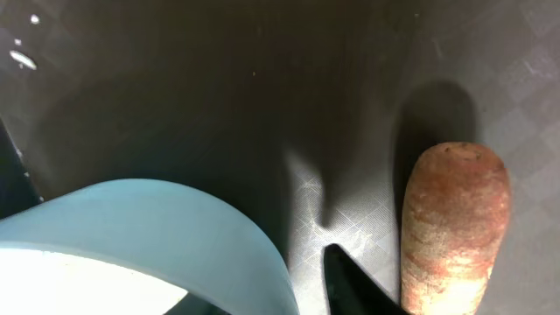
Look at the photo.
The surface at (367, 143) sits 9.0cm from the camera.
The surface at (395, 90) sits 8.3cm from the camera.
The surface at (492, 171) sits 6.9cm from the camera.
The surface at (180, 76) sits 8.4cm from the camera.
The surface at (321, 78) sits 8.2cm from the camera.
The surface at (234, 147) sits 9.3cm from the camera.
The straight-line distance between the surface at (492, 171) and the surface at (527, 109) is 3.1cm.
